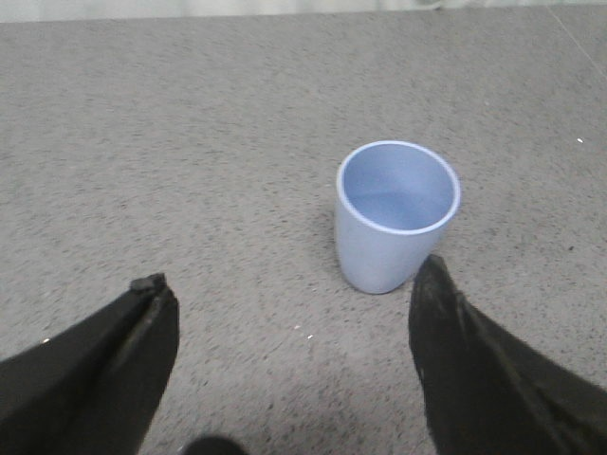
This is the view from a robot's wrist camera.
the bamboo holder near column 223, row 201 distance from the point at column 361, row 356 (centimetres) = No bamboo holder in view.
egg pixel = Not visible.
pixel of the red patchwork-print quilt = Not in this picture.
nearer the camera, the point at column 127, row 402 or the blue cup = point at column 127, row 402
